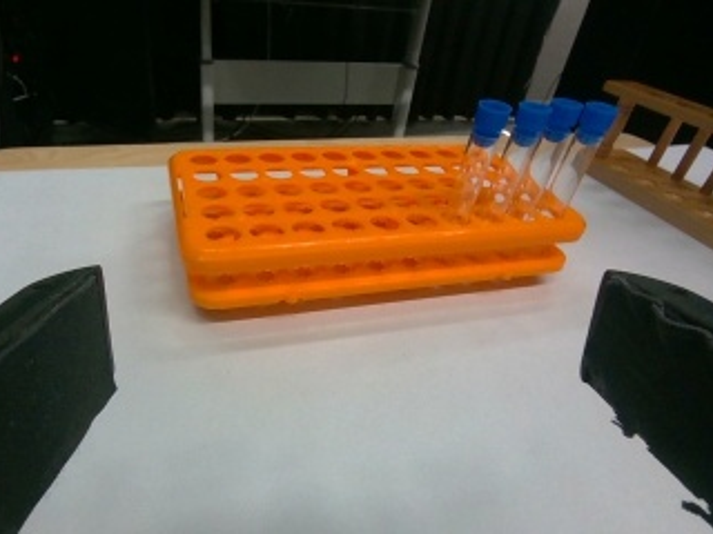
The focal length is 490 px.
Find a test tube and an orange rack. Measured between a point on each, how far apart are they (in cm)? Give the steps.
Test tube: pixel (598, 116), depth ≈ 25.6 cm
Orange rack: pixel (313, 223), depth ≈ 26.6 cm
Difference in the image plane ≈ 16.2 cm
Depth difference = 26.6 - 25.6 = 1.0 cm
Straight-line distance = √(difference in the image plane² + depth difference²) = √(16.2² + 1.0²) = 16.2 cm
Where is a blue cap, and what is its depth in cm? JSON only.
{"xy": [493, 114], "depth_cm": 23.6}
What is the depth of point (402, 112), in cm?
187.7
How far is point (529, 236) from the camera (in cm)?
28.6
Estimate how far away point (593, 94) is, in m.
1.354
